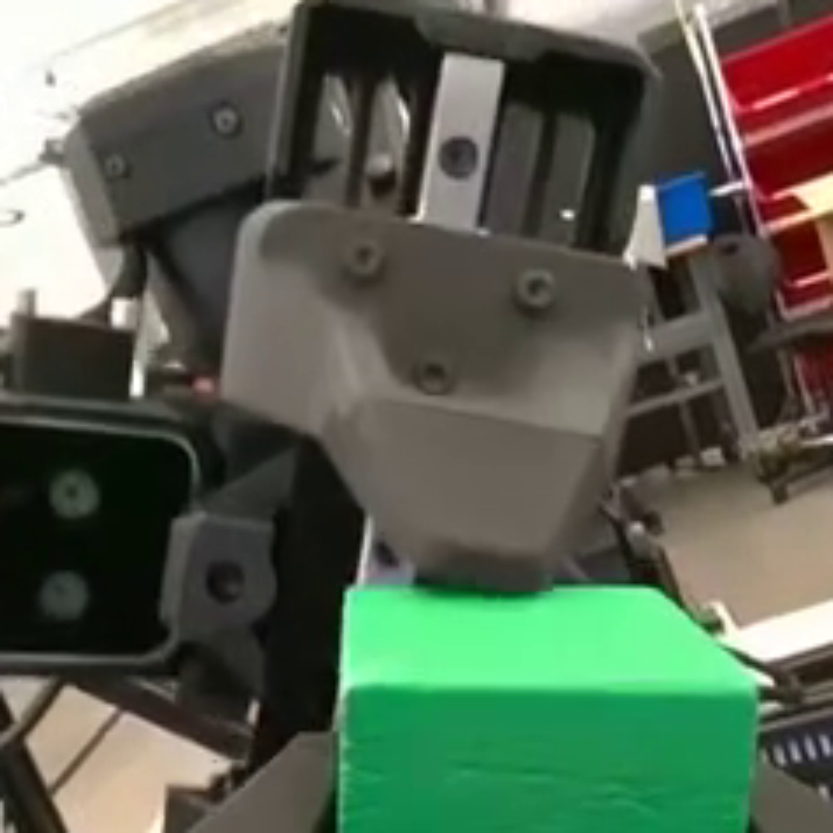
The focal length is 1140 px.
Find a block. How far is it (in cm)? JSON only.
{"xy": [544, 712], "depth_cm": 8.0}
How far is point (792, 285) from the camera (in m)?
3.654
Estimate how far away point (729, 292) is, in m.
3.620
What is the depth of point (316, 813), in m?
0.085
